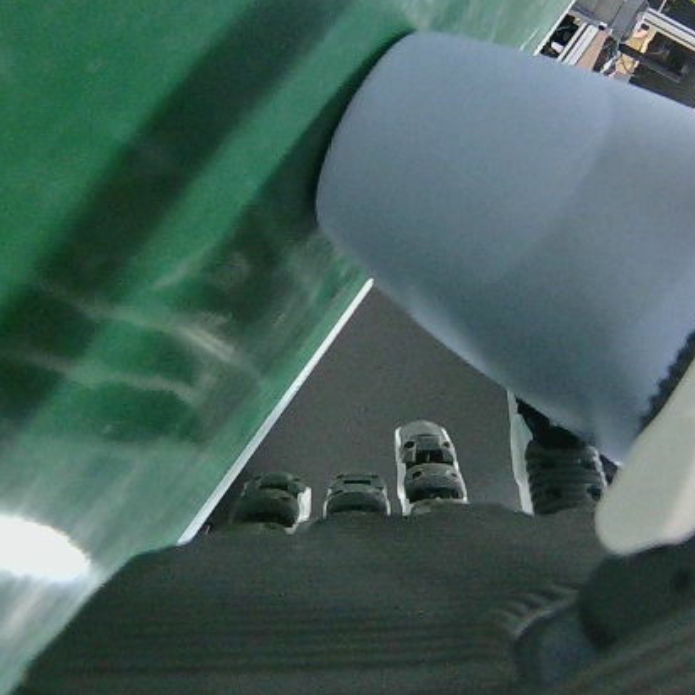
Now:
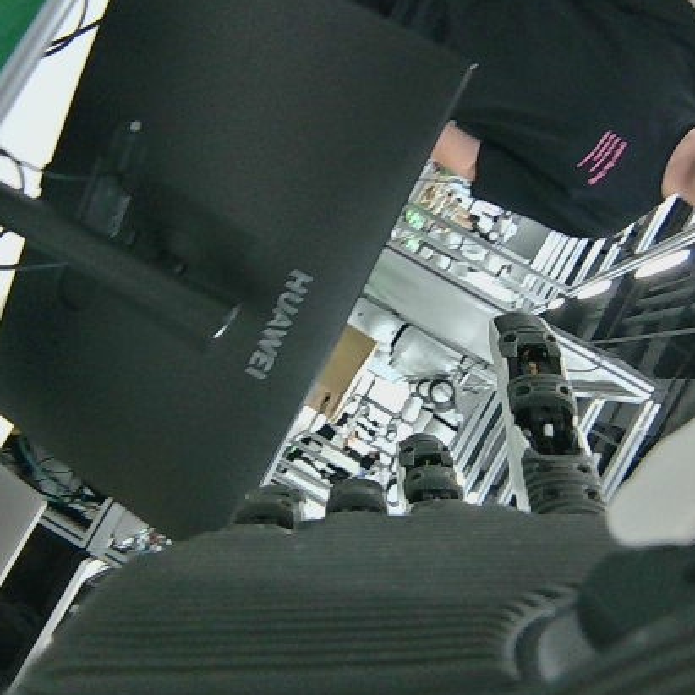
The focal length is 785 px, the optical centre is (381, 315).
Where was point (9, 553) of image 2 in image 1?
out of view
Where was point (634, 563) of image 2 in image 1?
on the gripper
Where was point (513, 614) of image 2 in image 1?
on the gripper
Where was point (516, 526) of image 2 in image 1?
on the gripper
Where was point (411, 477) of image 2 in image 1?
on the gripper
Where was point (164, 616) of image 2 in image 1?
on the gripper
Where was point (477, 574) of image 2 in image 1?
on the gripper
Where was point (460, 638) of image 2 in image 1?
on the gripper
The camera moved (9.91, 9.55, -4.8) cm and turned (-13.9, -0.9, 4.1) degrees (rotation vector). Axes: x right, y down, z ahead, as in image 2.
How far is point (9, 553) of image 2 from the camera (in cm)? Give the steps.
Same point in image 1: out of view, so can't triangulate
Depth by eye ≈ 85.8 cm
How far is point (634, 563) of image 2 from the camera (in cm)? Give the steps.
Same point in image 1: it moves with the camera, so can't triangulate
Depth by eye ≈ 7.5 cm
